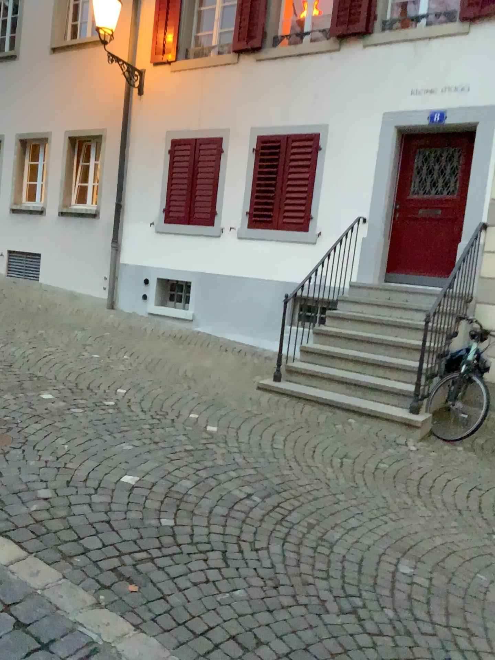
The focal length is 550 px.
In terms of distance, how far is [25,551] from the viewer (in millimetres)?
2346

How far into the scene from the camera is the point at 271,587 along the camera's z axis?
2.42 m

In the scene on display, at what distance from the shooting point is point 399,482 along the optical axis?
3.89 meters

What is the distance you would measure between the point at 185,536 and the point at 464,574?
144 centimetres

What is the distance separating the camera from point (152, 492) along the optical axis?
311 cm

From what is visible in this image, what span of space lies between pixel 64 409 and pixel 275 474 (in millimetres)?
1719

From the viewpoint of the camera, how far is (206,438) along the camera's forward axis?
4.14 metres

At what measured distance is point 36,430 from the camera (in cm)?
371

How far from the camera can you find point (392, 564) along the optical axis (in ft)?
9.11

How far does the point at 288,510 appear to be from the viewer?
125 inches

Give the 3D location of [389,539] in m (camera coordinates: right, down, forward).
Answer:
(0.79, 1.20, 3.04)

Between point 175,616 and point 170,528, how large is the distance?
641mm

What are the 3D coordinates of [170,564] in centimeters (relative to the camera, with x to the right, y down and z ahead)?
(-34, 109, 246)

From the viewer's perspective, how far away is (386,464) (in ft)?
13.8

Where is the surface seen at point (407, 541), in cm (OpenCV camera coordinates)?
(89, 122, 304)
